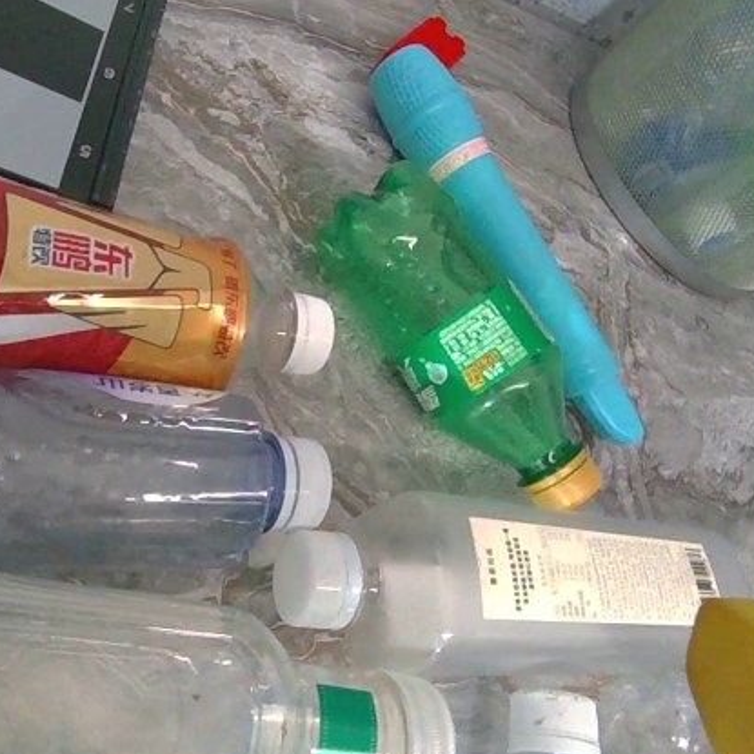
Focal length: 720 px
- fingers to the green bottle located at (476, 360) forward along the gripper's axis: 18.7 cm
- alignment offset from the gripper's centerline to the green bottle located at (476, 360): right 5.9 cm, down 4.4 cm
